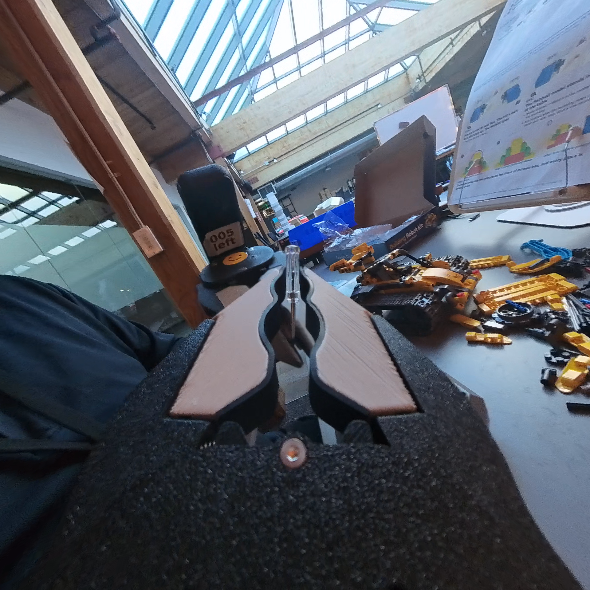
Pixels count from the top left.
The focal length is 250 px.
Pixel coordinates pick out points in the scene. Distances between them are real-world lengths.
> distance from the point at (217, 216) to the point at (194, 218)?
Around 2.1 centimeters.
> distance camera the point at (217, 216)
Around 22.7 centimeters.
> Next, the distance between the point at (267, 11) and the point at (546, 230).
Around 662.3 centimeters.
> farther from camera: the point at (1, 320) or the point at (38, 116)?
The point at (38, 116).
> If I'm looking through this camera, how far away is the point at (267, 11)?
Around 454.9 centimeters.
